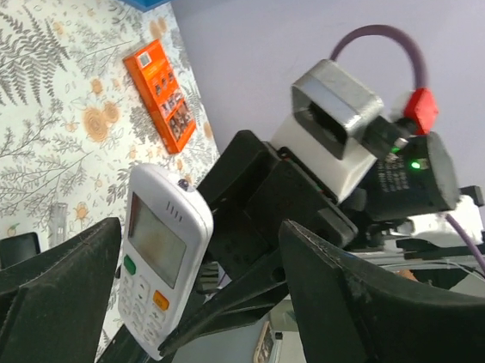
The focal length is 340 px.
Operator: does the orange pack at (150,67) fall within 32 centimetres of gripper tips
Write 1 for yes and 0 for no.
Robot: 0
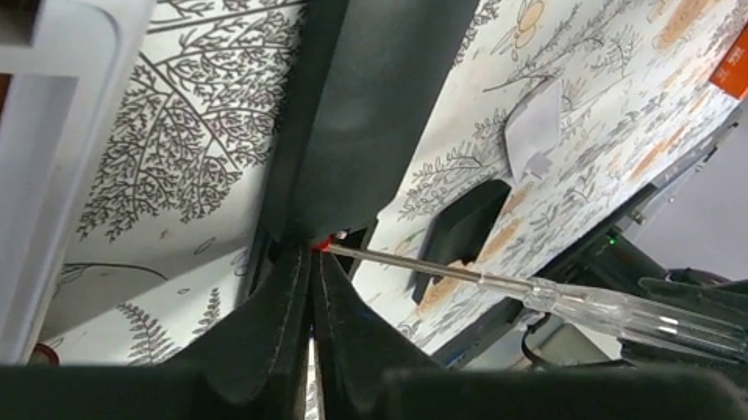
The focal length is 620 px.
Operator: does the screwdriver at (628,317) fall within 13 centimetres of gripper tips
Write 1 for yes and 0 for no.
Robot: 1
